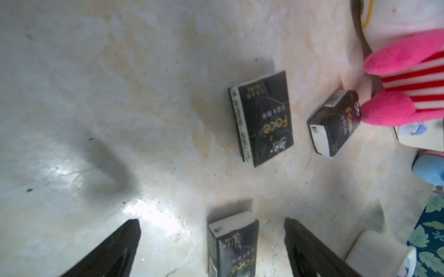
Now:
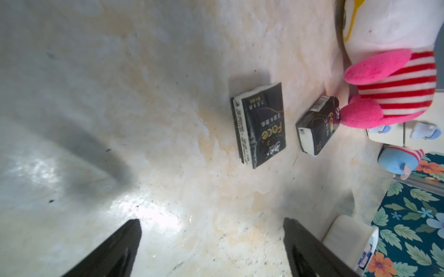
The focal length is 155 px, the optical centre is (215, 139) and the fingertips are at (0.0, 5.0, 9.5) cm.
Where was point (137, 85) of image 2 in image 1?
[121, 71]
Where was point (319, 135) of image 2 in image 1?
[334, 132]
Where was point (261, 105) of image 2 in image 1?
[261, 94]
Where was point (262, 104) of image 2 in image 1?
[262, 93]
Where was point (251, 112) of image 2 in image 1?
[250, 102]
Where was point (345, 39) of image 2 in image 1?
[364, 25]
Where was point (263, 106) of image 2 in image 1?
[264, 95]
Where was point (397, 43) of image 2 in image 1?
[429, 22]
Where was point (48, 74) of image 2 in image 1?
[28, 56]
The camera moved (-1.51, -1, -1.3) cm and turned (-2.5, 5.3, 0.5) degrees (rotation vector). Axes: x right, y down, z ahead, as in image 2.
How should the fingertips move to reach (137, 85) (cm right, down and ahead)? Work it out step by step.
Match in image 1: (121, 71)
Lens distortion: small
Corrected for the turn = (121, 71) rotated by (2.5, -5.3, -0.5) degrees = (97, 59)
Disparity in x = 97 - 137 = -40 px
Pixels from centre = 97 - 215 = -118 px
Depth = (focal length * move right - pixels from centre * move ahead) / disparity = (155 * (-1.51) - (-118) * (-1.3)) / (-40) = (-234.05 - 153.4) / (-40) = -387.45 / (-40) = 9.7 cm
Right of the camera ≈ -4.9 cm
Down from the camera ≈ -3.1 cm
From the fingertips = (right, down, depth) - fingertips = (-4.9, -3.1, 9.7) - (0.0, 5.0, 9.5) = (-4.9, -8.1, 0.2) cm
Between the fingers? no
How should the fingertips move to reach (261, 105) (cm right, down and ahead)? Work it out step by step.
Match in image 1: (261, 94)
Lens distortion: small
Corrected for the turn = (261, 94) rotated by (2.5, -5.3, -0.5) degrees = (246, 87)
Disparity in y = 87 - 105 = -18 px
Pixels from centre = 87 - 139 = -52 px
Depth = (focal length * move down - pixels from centre * move ahead) / disparity = (155 * (-1) - (-52) * (-1.3)) / (-18) = (-155 - 67.6) / (-18) = -222.6 / (-18) = 12.4 cm
Right of the camera = (x - centre x) * depth / focal length = (261 - 215) * 12.4 / 155 = 3.7 cm
Down from the camera = (y - centre y) * depth / focal length = (105 - 139) * 12.4 / 155 = -2.7 cm
From the fingertips = (right, down, depth) - fingertips = (3.7, -2.7, 12.4) - (0.0, 5.0, 9.5) = (3.7, -7.7, 2.9) cm
Between the fingers? no
